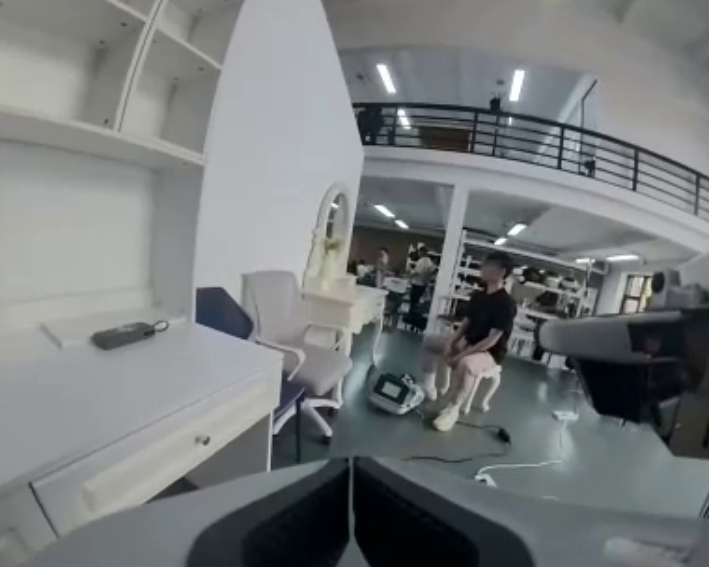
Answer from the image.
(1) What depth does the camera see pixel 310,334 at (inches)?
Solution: 77.3 inches from the camera.
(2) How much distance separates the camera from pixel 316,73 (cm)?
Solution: About 162.3 centimetres.
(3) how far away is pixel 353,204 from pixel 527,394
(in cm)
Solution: 259.3 centimetres or so.
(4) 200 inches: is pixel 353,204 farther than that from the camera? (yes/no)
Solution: no
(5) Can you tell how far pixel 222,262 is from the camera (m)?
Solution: It's about 1.250 metres away.
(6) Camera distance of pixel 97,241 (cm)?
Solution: Looks like 70.3 centimetres.
